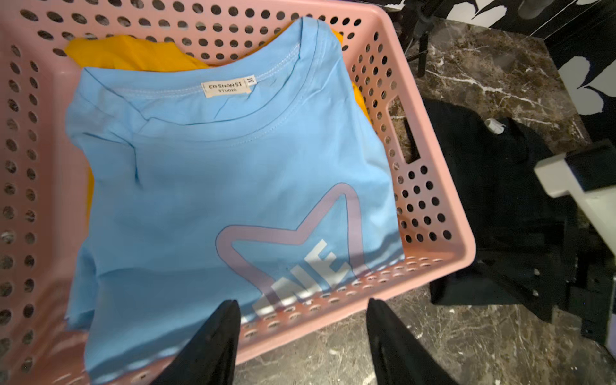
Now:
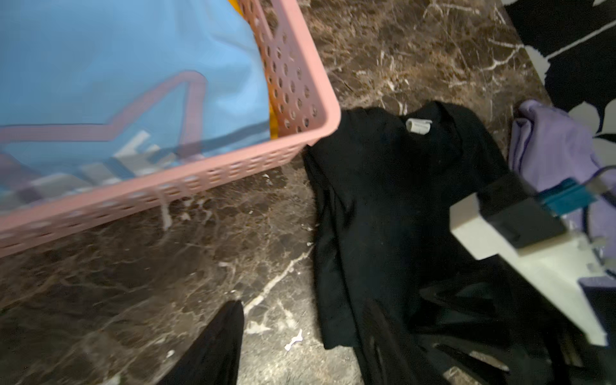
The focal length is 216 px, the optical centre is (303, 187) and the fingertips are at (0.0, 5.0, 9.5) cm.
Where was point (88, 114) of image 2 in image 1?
[281, 220]
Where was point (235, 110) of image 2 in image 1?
[379, 221]
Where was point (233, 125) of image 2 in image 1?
[380, 236]
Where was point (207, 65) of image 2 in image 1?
[354, 178]
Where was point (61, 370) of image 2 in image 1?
out of view
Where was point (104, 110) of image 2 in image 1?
[291, 217]
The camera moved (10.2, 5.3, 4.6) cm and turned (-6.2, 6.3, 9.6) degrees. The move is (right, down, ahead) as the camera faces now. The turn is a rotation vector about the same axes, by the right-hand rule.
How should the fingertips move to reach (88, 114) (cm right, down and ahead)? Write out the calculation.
Match in image 1: (281, 220)
Lens distortion: small
Corrected for the turn = (281, 220) rotated by (6.2, -6.3, -9.6) degrees = (261, 202)
Shift in x = 261 − 88 = 173 px
Pixels from centre = 261 − 303 = -42 px
Depth = (focal length × move right − pixels from centre × move ahead) ÷ shift = (216 × 10.2 − (-42) × 4.6) ÷ 173 = (2203.2 − (-193.2)) ÷ 173 = 2396.4 ÷ 173 = 13.9 cm
Right of the camera ≈ -13.9 cm
Down from the camera ≈ -4.4 cm
From the fingertips = (right, down, depth) − fingertips = (-13.9, -4.4, 13.9) − (0.0, 5.0, 9.5) = (-13.9, -9.4, 4.4) cm
Would the fingertips close on that exact spot? no
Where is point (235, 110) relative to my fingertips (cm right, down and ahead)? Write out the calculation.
Match in image 1: (379, 221)
Lens distortion: small
Corrected for the turn = (379, 221) rotated by (6.2, -6.3, -9.6) degrees = (355, 186)
Shift in x = 355 − 235 = 120 px
Pixels from centre = 355 − 303 = 52 px
Depth = (focal length × move right − pixels from centre × move ahead) ÷ shift = (216 × 10.2 − 52 × 4.6) ÷ 120 = (2203.2 − 239.2) ÷ 120 = 1964 ÷ 120 = 16.4 cm
Right of the camera ≈ -5.1 cm
Down from the camera ≈ -5.5 cm
From the fingertips = (right, down, depth) − fingertips = (-5.1, -5.5, 16.4) − (0.0, 5.0, 9.5) = (-5.1, -10.5, 6.9) cm
Would the fingertips close on that exact spot? no
